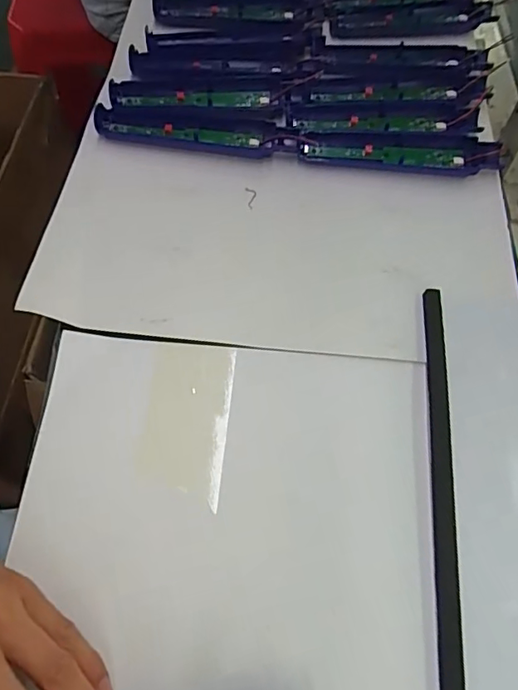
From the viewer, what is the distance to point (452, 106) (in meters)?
0.486

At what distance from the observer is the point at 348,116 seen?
19.02 inches

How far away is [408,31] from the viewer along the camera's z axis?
56.1 cm

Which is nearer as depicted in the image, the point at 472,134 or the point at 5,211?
the point at 472,134

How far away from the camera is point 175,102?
0.479m

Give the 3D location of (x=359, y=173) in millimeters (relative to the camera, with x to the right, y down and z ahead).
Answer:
(87, -149, 455)

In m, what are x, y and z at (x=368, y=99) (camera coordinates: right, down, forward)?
(0.103, -0.232, 0.493)

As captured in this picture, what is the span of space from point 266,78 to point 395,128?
0.132m

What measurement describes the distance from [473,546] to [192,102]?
0.427 m

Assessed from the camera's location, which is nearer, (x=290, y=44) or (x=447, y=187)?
(x=447, y=187)

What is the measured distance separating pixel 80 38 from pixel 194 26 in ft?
2.118

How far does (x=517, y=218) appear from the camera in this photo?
0.446 metres

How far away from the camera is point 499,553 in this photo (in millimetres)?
323

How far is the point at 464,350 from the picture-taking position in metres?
0.376

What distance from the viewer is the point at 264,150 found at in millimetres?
453

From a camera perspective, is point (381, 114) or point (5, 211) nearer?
point (381, 114)

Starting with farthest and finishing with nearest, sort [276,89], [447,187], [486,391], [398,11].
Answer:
[398,11] → [276,89] → [447,187] → [486,391]

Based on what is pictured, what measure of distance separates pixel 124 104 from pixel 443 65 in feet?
1.037

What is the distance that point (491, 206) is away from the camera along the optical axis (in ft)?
1.424

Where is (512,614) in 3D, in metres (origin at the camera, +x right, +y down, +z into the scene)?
(0.150, 0.159, 0.308)

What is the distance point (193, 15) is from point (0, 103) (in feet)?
1.784

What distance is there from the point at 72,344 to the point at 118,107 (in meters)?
0.237

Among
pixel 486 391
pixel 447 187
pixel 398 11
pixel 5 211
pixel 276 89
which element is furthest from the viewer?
pixel 5 211
